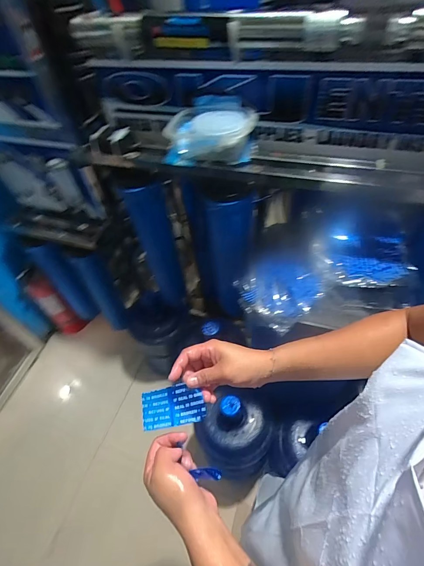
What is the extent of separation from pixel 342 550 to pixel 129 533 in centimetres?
126.4

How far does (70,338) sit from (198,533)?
1.557m

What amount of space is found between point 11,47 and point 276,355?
881 millimetres

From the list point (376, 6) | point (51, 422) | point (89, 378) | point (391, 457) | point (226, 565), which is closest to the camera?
point (391, 457)

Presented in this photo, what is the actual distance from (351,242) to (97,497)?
51.88 inches

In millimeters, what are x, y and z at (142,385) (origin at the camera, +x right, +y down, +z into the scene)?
(-332, 491, 1484)

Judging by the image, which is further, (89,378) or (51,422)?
(89,378)

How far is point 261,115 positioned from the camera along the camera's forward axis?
0.656 meters

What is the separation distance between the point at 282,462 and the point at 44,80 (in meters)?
1.301

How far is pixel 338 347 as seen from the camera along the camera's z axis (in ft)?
1.406

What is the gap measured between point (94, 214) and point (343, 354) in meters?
0.936

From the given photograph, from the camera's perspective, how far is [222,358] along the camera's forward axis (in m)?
0.413

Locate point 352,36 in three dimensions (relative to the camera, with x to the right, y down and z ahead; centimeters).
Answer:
(24.1, -42.3, 53.1)

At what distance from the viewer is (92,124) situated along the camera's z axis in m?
0.913

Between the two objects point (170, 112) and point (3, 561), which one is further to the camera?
point (3, 561)

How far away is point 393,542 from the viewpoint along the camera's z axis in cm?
17.9

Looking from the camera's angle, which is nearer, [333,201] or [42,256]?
[333,201]

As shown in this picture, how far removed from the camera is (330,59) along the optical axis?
553 mm

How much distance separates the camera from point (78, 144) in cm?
87.1

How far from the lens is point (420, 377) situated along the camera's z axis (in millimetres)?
255

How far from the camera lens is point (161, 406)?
410 mm

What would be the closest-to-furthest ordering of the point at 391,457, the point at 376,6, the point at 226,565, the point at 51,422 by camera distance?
the point at 391,457 → the point at 226,565 → the point at 376,6 → the point at 51,422

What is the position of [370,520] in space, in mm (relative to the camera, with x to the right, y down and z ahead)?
(114, 171, 223)
